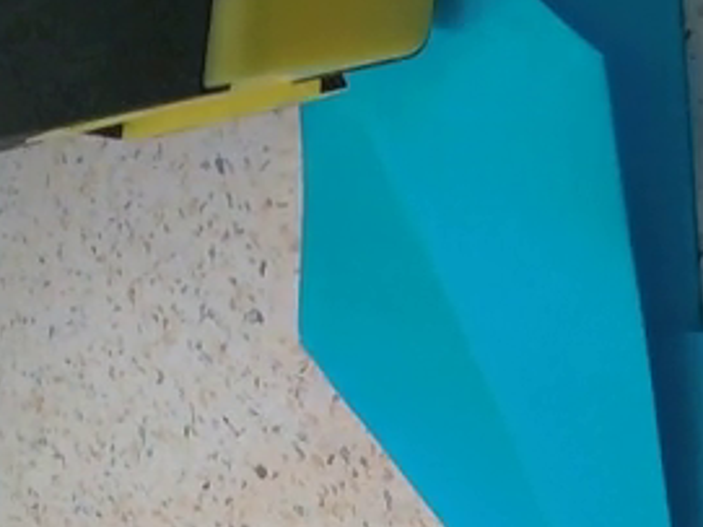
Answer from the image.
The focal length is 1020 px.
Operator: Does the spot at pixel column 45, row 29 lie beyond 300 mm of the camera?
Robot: no
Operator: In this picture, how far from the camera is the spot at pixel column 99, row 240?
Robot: 295 mm
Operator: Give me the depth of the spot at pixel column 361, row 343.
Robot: 214 mm
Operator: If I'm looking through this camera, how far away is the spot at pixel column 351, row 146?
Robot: 215 mm
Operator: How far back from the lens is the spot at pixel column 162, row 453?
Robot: 274 mm
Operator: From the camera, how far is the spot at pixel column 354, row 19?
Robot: 148 mm
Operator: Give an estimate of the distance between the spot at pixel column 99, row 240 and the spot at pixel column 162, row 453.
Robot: 64 mm
